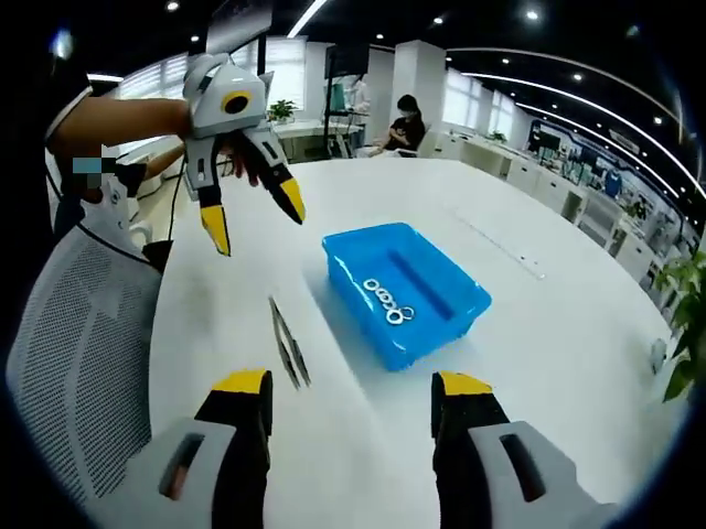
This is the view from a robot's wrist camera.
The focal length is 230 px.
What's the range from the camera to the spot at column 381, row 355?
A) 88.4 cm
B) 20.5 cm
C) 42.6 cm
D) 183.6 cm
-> B) 20.5 cm
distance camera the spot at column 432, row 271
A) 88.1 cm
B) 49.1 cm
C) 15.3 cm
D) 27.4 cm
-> D) 27.4 cm
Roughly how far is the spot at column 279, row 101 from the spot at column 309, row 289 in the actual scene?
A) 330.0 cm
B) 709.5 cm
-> A) 330.0 cm
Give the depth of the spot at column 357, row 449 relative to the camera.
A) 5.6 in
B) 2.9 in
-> A) 5.6 in
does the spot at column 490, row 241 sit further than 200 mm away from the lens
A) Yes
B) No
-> A) Yes
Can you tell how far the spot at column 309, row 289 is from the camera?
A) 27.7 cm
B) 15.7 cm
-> A) 27.7 cm
